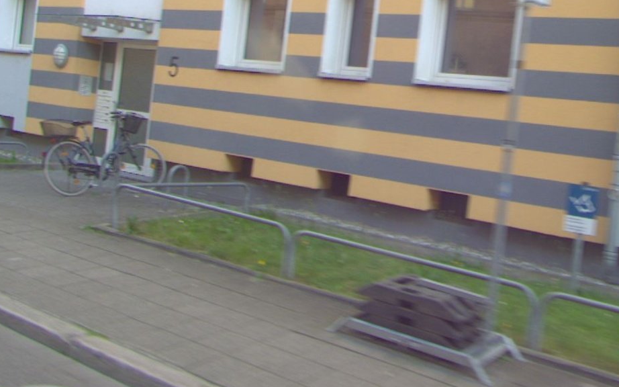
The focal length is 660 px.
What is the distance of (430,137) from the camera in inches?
303

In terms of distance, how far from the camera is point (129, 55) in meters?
11.9

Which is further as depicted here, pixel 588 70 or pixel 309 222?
pixel 309 222

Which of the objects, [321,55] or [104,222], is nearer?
[104,222]

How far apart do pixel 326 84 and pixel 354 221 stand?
5.77ft

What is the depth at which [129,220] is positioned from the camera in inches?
314

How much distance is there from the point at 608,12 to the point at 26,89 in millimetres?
10532

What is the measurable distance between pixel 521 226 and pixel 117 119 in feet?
25.6

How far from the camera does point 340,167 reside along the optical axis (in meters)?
8.55

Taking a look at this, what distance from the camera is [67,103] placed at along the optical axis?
12236 millimetres

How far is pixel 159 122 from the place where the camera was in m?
10.7

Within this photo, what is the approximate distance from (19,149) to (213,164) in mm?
5270

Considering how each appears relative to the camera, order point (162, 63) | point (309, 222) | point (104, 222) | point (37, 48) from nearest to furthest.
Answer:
1. point (104, 222)
2. point (309, 222)
3. point (162, 63)
4. point (37, 48)

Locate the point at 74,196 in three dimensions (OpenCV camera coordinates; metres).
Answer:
(-3.06, 0.02, 9.55)

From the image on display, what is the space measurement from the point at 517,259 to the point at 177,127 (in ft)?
18.6

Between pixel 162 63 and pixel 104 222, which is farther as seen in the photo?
pixel 162 63

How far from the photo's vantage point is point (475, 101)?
7329mm

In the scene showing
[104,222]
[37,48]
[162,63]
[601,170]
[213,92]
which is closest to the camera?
[601,170]

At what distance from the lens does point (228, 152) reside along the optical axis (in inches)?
386

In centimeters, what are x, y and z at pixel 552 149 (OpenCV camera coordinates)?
(258, -44, 675)

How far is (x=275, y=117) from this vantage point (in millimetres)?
9223

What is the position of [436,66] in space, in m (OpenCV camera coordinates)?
(1.56, -1.52, 8.02)

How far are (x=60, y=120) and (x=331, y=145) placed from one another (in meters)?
5.83
